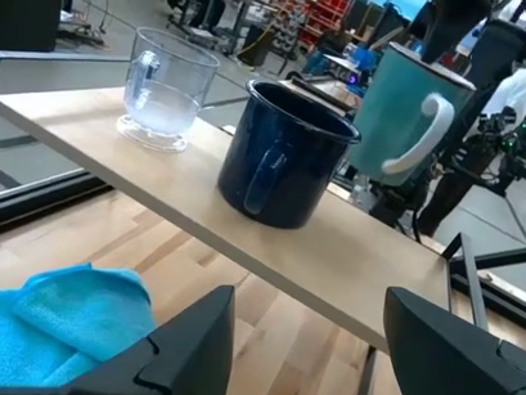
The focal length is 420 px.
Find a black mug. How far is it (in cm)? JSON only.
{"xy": [295, 137], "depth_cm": 29.5}
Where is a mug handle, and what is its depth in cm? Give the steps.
Pixel: (274, 160)
Endpoints: (248, 212), (279, 148)
Size in pixels = √((279 − 248)² + (212 − 148)²) = 71 px
Physical size ≈ 5.4 cm
Distance from the camera = focal length × physical size ÷ size in pixels = 420 × 5.4 ÷ 71 = 31.9 cm
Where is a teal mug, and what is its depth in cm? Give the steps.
Pixel: (418, 94)
Endpoints: (375, 179), (433, 64)
Size in pixels = √((433 − 375)² + (179 − 64)²) = 129 px
Physical size ≈ 11.0 cm
Distance from the camera = focal length × physical size ÷ size in pixels = 420 × 11.0 ÷ 129 = 35.8 cm
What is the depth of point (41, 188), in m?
0.465
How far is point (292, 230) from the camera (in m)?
0.346
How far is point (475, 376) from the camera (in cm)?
6.5
